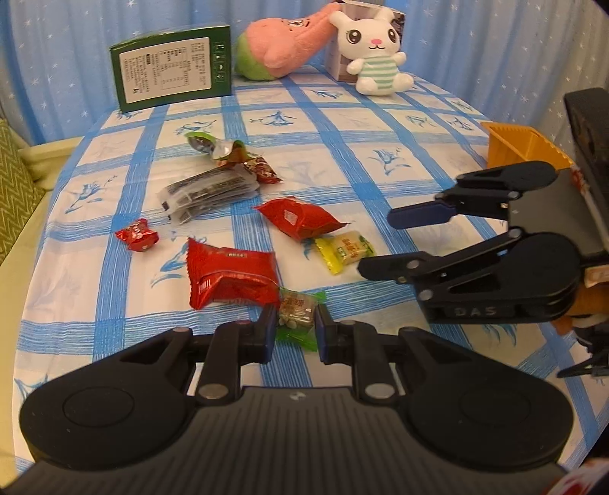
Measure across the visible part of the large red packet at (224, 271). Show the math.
Actual size ≈ 5.4 cm
Endpoints: (188, 274), (274, 268)
Size in the image = √((274 − 188)² + (274 − 268)²) = 86 px
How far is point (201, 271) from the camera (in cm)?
16.2
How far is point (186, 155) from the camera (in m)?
0.30
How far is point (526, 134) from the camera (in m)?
0.35
